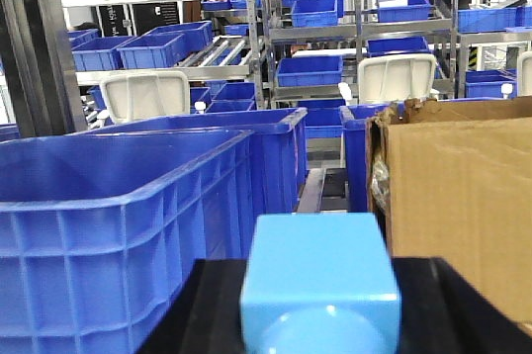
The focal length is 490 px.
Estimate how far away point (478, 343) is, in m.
0.078
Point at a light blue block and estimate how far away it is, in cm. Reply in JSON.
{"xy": [321, 295], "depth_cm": 8.8}
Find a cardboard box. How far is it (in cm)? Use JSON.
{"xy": [512, 189], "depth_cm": 36.4}
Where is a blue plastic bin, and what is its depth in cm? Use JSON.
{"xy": [102, 238], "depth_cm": 28.6}
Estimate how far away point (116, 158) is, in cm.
69.1
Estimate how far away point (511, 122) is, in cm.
35.9
